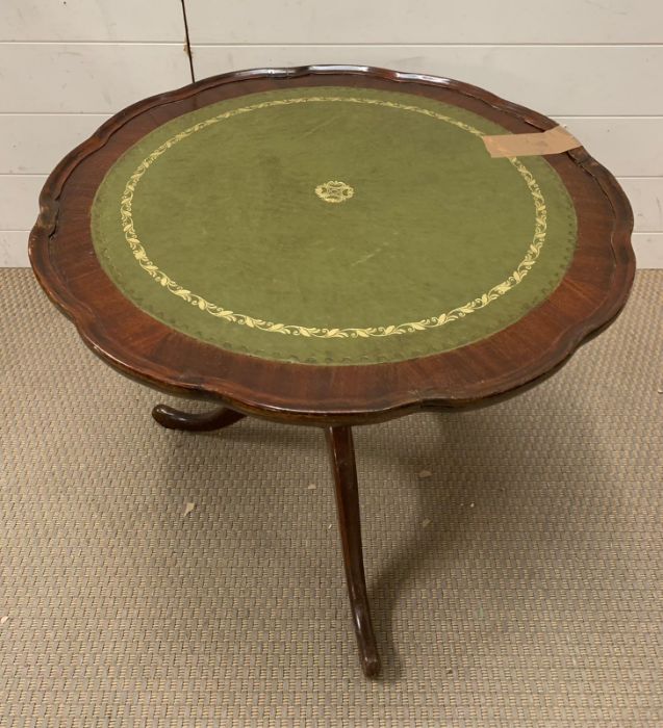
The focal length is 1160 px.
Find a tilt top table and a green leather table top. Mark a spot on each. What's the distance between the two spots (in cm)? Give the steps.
Tilt top table: pixel (330, 253), depth ≈ 115.3 cm
Green leather table top: pixel (333, 228), depth ≈ 118.5 cm
Difference across the image ≈ 2.9 cm
Depth difference = 118.5 − 115.3 = 3.2 cm
Distance = √(difference across the image² + depth difference²) = √(2.9² + 3.2²) = 4.3 cm
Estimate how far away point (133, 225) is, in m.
1.18
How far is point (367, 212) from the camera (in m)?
1.21
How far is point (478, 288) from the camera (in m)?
1.12
